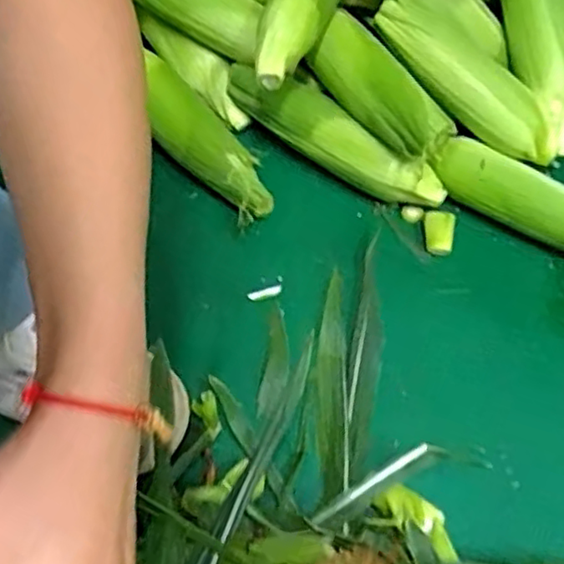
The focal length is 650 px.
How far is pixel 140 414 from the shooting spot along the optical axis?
0.823 feet

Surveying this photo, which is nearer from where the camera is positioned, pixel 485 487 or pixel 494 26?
pixel 485 487

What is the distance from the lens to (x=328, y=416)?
1.679 ft

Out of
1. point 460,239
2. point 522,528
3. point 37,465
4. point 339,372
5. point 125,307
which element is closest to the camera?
point 37,465

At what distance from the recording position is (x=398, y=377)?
0.534m

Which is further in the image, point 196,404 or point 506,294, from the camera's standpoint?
point 506,294

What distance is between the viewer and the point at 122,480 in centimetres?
24.7

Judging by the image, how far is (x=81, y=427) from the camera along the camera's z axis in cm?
23.3

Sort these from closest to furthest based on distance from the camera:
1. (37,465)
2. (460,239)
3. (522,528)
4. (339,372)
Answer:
(37,465) → (522,528) → (339,372) → (460,239)

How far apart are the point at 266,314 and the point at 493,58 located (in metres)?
0.306

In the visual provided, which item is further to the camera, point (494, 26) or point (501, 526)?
point (494, 26)

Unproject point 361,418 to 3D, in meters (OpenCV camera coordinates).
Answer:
(0.063, 0.109, 0.518)

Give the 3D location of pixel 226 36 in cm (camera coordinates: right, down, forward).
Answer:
(-5.1, -22.5, 60.3)

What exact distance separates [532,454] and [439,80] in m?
0.323

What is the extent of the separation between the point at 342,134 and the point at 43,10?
36.2 cm

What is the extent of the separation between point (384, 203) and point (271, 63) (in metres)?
0.166

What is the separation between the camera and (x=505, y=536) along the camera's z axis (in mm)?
474

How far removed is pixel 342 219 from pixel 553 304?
0.654 ft

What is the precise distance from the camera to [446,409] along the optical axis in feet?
1.701

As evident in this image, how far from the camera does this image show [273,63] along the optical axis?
54.0 centimetres

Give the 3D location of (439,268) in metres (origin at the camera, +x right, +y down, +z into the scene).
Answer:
(0.140, -0.012, 0.582)

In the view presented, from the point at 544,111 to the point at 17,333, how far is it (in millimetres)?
477

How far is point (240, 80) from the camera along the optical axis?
63.5cm
